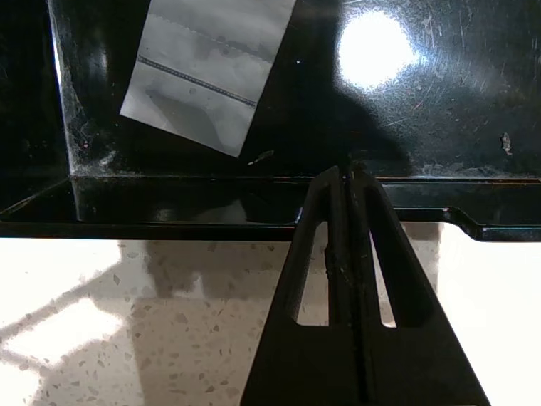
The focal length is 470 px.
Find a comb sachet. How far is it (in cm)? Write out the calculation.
Pixel: (211, 51)
Endpoints: (149, 7), (277, 51)
Size in pixels = sqrt((277 - 149)**2 + (51 - 7)**2) = 135 px
Physical size ~ 4.0 cm
Depth = focal length * physical size / size in pixels = 470 * 4.0 / 135 = 13.9 cm
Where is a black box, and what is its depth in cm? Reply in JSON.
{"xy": [488, 122], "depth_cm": 14.8}
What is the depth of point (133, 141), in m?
0.149
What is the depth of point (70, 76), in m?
0.143
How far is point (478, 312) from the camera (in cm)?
17.7
